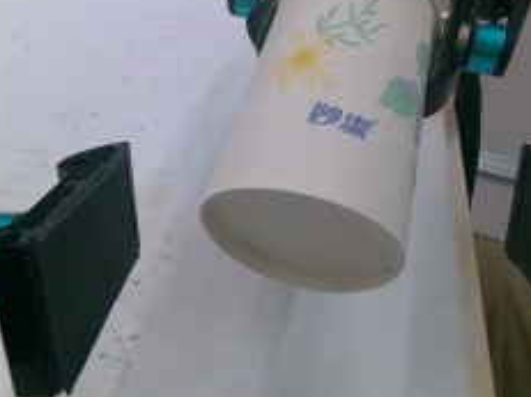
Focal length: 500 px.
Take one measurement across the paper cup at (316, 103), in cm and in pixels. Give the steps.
Real span ~ 4.7 cm
Endpoints: (250, 82), (416, 137)
Apparent span = sqrt((416 - 250)**2 + (137 - 82)**2) = 175 px
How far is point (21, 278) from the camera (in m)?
0.07
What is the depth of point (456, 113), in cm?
36.0
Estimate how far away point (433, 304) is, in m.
0.24
